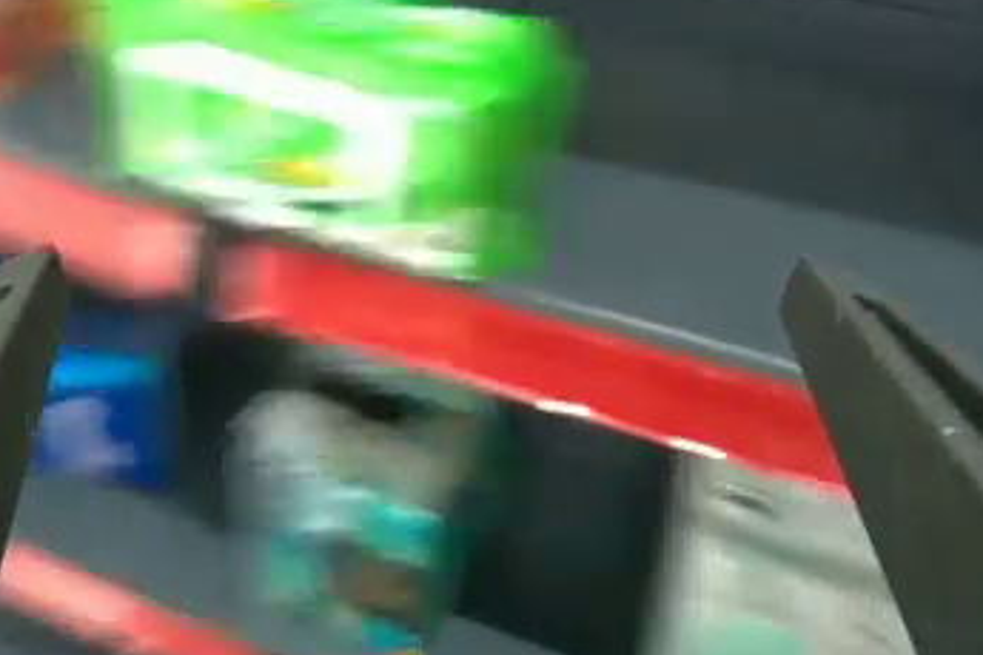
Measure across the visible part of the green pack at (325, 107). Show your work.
Real size ≈ 19.8 cm
Endpoints: (109, 56), (547, 161)
Size in the image = √((547 − 109)² + (161 − 56)²) = 450 px
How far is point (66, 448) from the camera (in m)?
0.811
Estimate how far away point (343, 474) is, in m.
0.599
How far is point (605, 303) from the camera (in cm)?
40.9
